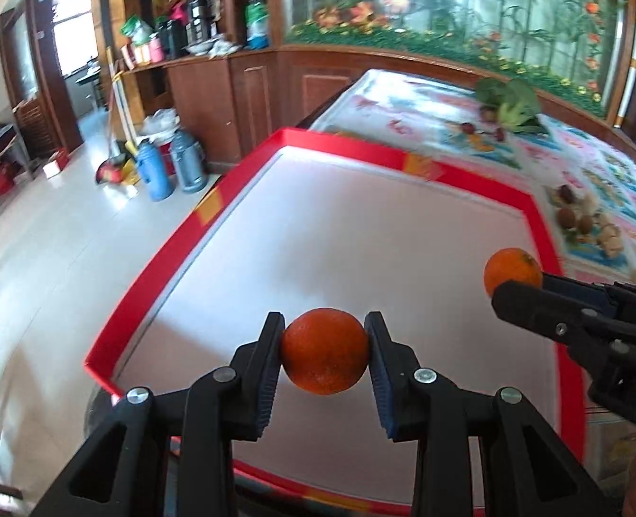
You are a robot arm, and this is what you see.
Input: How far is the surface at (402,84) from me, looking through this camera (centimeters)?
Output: 53.2cm
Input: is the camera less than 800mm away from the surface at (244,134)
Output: No
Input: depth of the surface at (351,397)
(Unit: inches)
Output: 5.2in
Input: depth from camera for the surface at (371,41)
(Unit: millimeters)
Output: 1050mm
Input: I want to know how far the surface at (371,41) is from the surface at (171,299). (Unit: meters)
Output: 1.388m
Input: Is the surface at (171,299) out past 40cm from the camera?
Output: No
